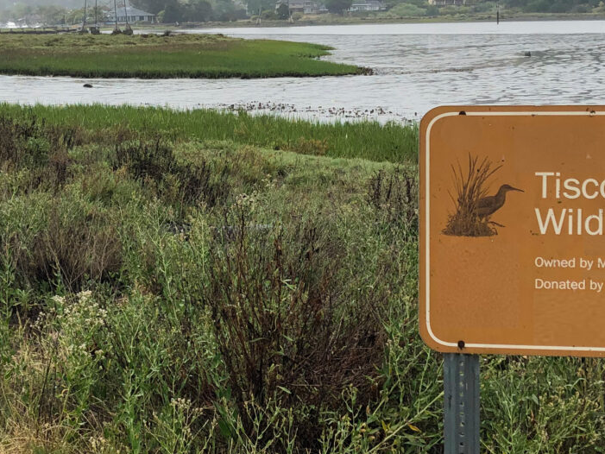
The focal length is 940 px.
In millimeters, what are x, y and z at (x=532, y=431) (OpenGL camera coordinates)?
(975, -877, -4322)

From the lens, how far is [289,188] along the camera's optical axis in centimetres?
1159

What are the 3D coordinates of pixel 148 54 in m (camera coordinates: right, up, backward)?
(-9.58, 10.70, -57.43)

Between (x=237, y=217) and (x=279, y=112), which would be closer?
(x=237, y=217)

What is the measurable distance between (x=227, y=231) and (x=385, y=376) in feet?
8.04

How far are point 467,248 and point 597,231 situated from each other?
0.31 m

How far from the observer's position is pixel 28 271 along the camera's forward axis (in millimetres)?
7034

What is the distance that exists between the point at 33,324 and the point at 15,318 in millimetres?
829

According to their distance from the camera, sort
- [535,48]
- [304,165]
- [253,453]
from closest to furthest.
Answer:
[253,453], [304,165], [535,48]

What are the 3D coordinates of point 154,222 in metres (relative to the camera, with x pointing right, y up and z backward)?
(-1.15, 0.04, -7.28)

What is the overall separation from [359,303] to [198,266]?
0.94 meters

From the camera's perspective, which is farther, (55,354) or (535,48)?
(535,48)

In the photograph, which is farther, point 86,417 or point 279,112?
point 279,112

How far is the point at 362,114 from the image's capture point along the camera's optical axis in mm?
26250

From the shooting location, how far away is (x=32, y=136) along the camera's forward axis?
15354 millimetres

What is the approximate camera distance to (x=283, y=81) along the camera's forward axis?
41.2 m

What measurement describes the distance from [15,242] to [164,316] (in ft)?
7.99

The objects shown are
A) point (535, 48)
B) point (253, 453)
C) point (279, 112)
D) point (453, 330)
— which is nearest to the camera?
point (453, 330)

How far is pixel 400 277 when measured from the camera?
5541 mm

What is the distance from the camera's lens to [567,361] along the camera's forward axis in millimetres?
4741

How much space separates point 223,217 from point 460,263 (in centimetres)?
562

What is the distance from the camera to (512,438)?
144 inches

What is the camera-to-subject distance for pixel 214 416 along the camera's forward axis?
178 inches
